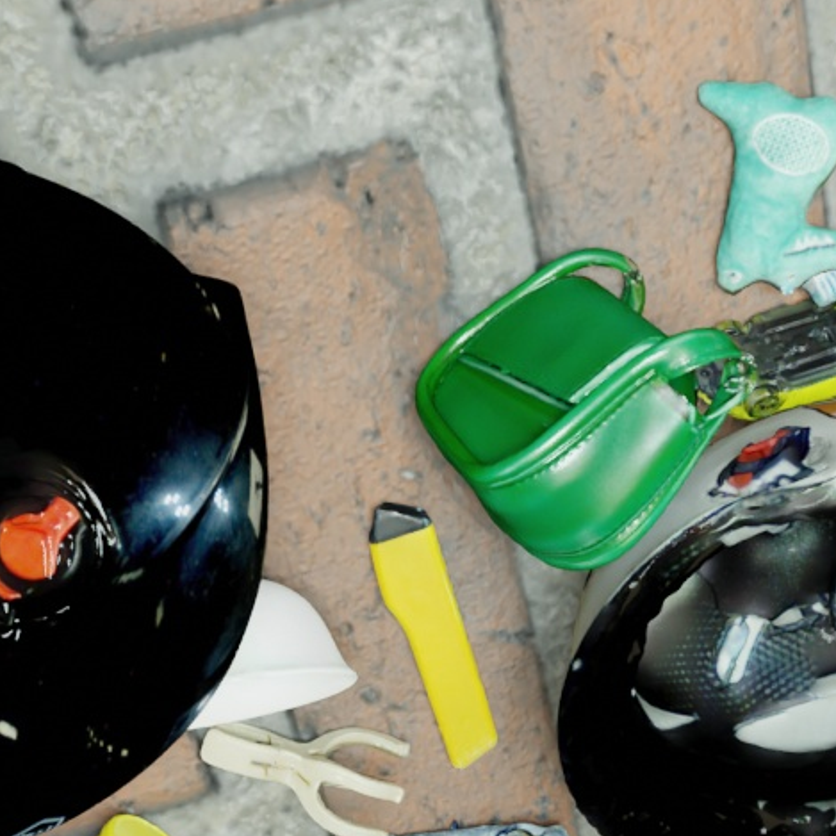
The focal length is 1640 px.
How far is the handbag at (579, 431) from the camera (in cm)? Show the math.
Edges: (720, 329), (542, 560)
Actual size parallel to the image plane ≈ 12.2 cm
Size in pixels = √((720 - 542)² + (560 - 329)²) = 292 px
Distance = focal length × actual size / size in pixels = 1640 × 12.2 / 292 = 68.5 cm
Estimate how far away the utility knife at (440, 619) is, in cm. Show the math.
Edges: (387, 502), (468, 766)
Actual size parallel to the image plane ≈ 13.3 cm
Size in pixels = √((468 - 387)² + (766 - 502)²) = 276 px
Distance = focal length × actual size / size in pixels = 1640 × 13.3 / 276 = 79.0 cm
